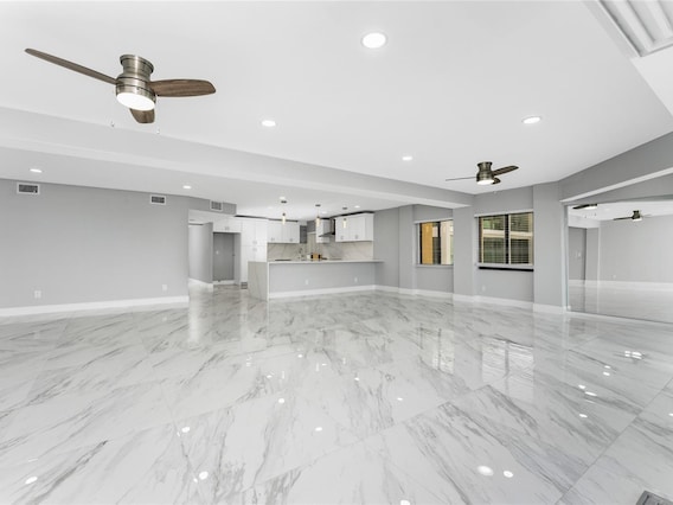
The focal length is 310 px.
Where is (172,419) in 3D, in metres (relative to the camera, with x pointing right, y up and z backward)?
(-1.13, -1.15, -2.19)

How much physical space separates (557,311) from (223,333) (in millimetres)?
6131

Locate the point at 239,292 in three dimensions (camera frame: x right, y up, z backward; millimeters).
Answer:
(-2849, -1179, -9329)

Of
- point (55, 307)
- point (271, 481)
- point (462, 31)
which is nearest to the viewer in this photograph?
point (271, 481)

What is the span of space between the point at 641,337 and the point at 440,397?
396 centimetres

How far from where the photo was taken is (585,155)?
4.51m

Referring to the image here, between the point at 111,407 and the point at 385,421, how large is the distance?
2.03m

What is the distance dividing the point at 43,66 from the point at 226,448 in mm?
3134

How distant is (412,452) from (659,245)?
12.4 m

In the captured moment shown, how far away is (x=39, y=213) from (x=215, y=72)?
583 cm

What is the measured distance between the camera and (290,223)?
12.1m

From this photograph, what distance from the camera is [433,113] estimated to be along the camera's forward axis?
321 centimetres

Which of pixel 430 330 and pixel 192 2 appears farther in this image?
pixel 430 330

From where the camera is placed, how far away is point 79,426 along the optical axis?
6.94ft

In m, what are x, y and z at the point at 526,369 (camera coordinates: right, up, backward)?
(1.90, -1.16, -3.09)

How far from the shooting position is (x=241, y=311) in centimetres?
632

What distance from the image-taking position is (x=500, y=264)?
24.1ft

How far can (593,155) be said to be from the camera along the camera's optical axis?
177 inches

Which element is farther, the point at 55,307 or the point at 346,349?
the point at 55,307

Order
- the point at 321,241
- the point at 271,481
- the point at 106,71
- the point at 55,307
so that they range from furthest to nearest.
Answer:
the point at 321,241, the point at 55,307, the point at 106,71, the point at 271,481

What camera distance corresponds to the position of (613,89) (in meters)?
2.64

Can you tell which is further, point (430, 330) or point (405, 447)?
point (430, 330)

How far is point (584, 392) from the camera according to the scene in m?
2.56
